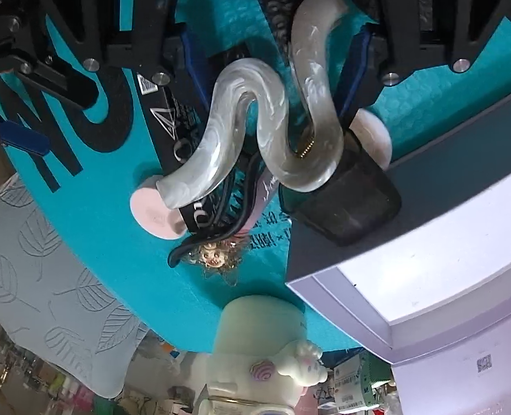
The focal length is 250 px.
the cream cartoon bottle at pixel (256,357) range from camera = 182 millimetres.
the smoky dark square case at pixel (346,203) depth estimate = 109 millimetres.
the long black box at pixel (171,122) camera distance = 123 millimetres.
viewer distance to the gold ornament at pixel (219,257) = 167 millimetres.
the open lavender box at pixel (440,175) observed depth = 104 millimetres.
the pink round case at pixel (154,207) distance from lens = 171 millimetres.
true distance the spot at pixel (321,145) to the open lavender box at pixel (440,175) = 72 millimetres.
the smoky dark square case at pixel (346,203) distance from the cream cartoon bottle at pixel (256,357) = 154 millimetres.
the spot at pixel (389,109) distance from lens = 119 millimetres.
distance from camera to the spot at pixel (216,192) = 150 millimetres.
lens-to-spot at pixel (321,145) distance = 92 millimetres.
